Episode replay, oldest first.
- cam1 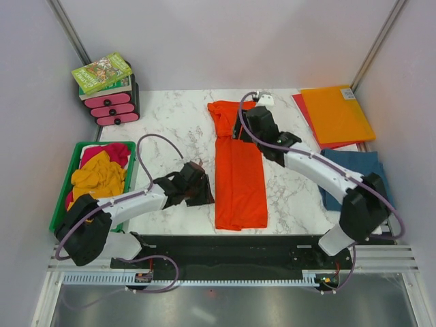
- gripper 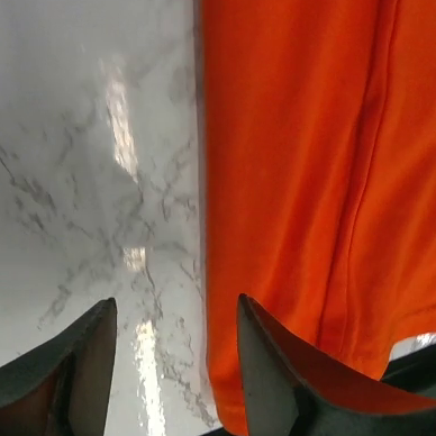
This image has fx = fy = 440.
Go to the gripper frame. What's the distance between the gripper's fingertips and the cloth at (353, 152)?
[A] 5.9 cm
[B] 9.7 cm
B
